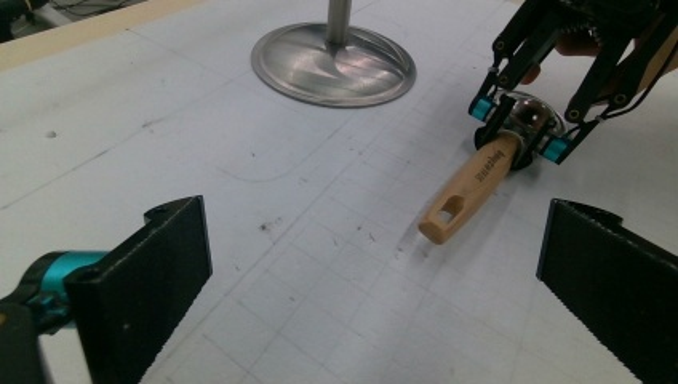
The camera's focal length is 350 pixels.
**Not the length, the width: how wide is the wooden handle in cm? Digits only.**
2.2

